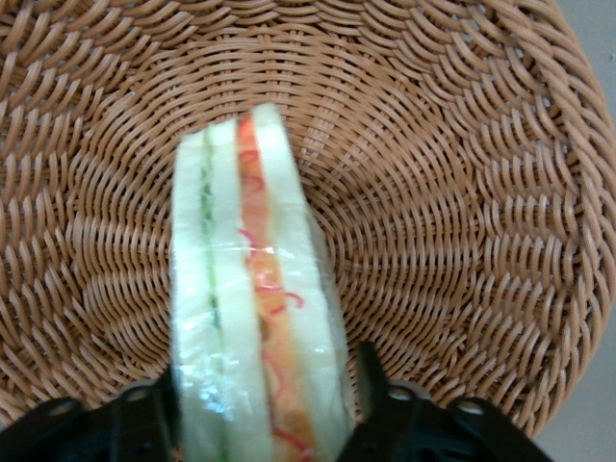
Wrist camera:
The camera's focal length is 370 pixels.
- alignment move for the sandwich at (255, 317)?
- Left 7 millimeters, up 31 millimeters
